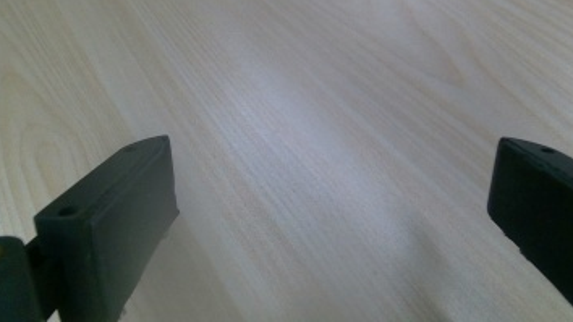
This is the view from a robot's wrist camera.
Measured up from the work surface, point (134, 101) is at 0.0in.
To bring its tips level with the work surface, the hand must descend 1.2in.
